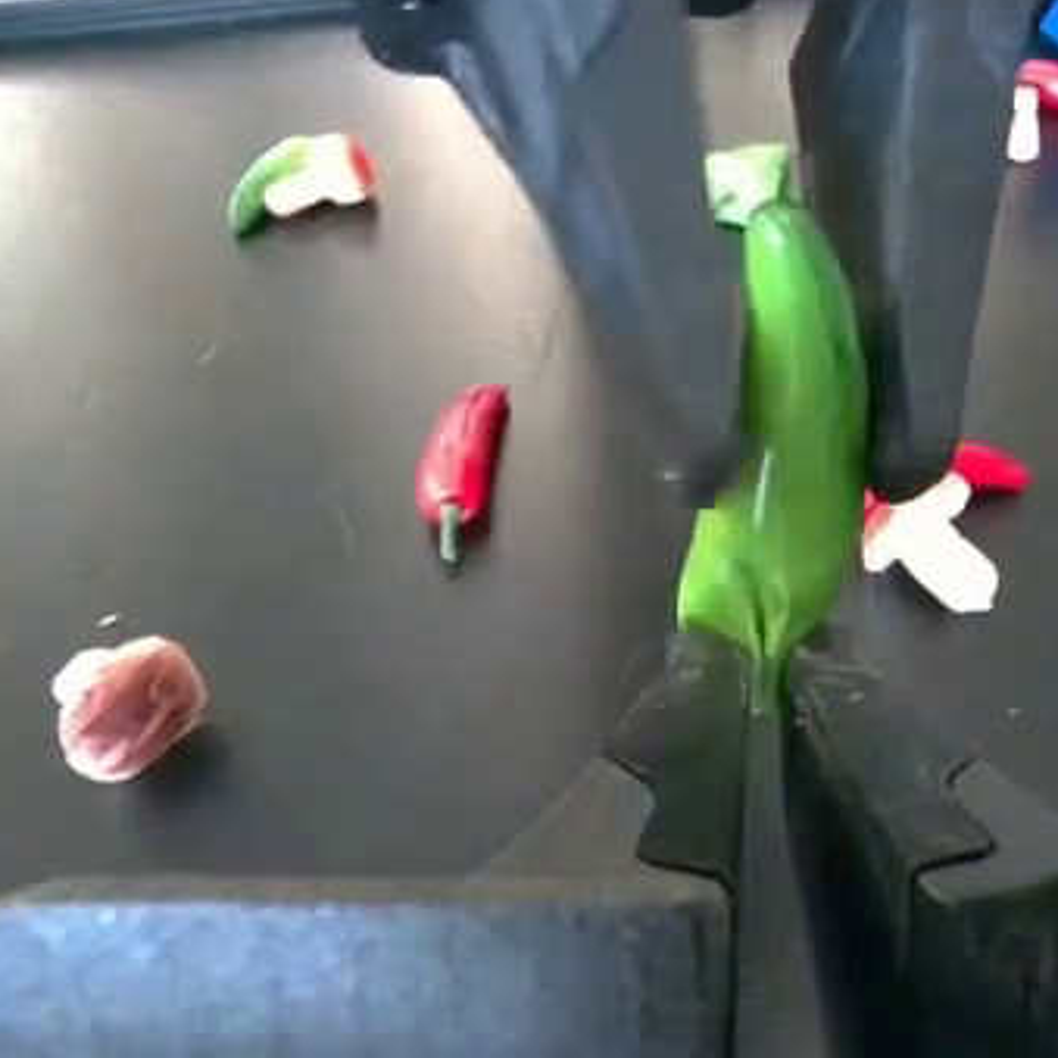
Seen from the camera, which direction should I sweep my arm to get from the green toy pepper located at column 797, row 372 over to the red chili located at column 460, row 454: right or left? Left
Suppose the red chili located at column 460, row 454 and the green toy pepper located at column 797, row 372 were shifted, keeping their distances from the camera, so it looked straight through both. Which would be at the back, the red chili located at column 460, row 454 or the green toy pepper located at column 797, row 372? The red chili
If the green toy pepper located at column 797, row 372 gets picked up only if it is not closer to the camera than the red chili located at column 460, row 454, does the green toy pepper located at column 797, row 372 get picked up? No
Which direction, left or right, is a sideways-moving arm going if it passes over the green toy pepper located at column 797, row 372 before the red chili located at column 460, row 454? Left
